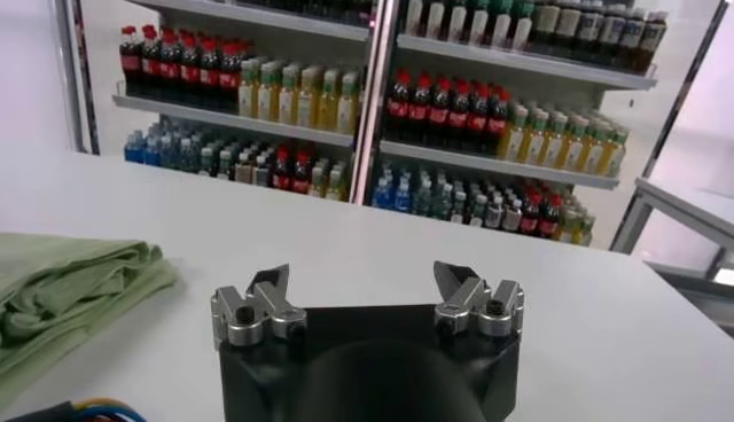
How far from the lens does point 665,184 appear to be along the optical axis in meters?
1.162

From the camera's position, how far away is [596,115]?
1.457 meters

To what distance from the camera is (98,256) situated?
1.033 feet

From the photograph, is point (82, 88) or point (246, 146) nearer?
point (246, 146)

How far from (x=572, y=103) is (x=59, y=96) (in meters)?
2.572

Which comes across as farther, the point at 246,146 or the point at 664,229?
the point at 664,229

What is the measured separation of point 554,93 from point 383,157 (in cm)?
76.8

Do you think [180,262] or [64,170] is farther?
[64,170]

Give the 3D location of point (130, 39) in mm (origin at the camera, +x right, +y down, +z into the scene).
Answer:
(-853, -622, 1333)

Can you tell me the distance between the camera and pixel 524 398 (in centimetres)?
30.2

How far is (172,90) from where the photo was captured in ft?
4.527

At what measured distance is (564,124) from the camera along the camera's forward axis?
131.6 centimetres

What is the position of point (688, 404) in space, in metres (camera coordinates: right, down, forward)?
(0.271, 0.161, 0.322)

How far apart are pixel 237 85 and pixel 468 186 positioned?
0.964 meters

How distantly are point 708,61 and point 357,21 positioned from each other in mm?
1660

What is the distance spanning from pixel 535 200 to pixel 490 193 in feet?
0.562

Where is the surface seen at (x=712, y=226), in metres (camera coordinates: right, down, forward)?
(0.838, 0.027, 0.925)

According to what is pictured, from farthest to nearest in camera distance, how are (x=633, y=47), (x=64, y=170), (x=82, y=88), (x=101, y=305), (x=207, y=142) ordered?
1. (x=82, y=88)
2. (x=207, y=142)
3. (x=633, y=47)
4. (x=64, y=170)
5. (x=101, y=305)

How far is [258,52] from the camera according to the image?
62.38 inches

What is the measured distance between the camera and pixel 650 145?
1.270 m

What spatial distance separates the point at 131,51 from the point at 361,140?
0.882 metres

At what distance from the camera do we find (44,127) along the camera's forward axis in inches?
81.66

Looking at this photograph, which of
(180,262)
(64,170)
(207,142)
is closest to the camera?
(180,262)
